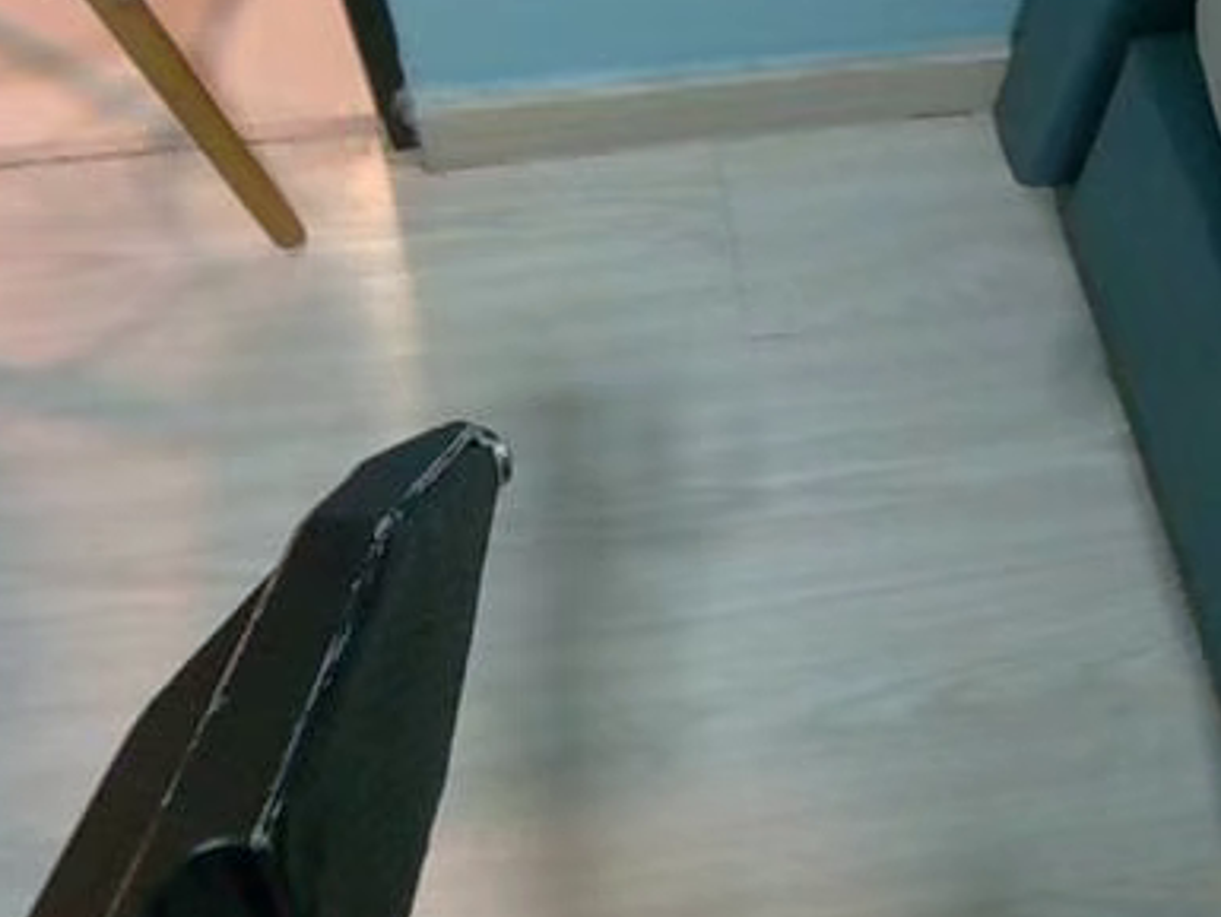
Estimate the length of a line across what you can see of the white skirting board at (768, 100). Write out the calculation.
Actual size ~ 40.7 cm
Edge pixels: (424, 134), (996, 79)
Size in pixels = sqrt((996 - 424)**2 + (134 - 79)**2) = 575 px
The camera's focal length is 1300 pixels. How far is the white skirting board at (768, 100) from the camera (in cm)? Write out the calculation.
Distance = focal length * actual size / size in pixels = 1300 * 40.7 / 575 = 92.0 cm
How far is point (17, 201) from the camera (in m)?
0.897
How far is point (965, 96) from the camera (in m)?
0.957
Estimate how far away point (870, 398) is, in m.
0.870
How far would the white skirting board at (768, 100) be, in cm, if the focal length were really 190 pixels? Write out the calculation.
Distance = focal length * actual size / size in pixels = 190 * 40.7 / 575 = 13.4 cm
